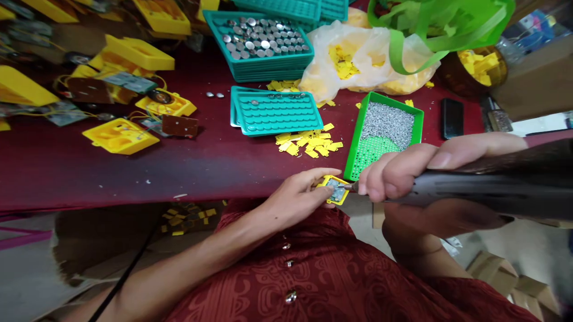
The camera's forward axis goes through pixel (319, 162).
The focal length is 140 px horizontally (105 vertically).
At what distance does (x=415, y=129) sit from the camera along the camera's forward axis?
33.1cm

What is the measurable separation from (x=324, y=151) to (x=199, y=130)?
0.205 metres

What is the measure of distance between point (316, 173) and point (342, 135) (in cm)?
14.7

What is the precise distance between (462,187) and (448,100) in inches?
19.30

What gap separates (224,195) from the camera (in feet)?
0.734

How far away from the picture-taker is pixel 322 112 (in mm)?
292

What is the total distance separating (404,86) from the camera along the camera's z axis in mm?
330

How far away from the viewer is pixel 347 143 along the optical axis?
295 mm

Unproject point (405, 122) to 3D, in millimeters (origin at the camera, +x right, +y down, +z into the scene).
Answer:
(197, -122, 331)

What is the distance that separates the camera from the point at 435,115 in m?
0.399

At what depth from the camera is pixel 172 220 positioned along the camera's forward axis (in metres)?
0.763

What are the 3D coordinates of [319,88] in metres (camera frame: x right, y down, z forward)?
(0.000, -0.181, 0.266)

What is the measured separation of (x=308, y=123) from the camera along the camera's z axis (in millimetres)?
255

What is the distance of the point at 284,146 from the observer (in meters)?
0.255

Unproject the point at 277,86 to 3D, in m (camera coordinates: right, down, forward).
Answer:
(-0.079, -0.186, 0.267)
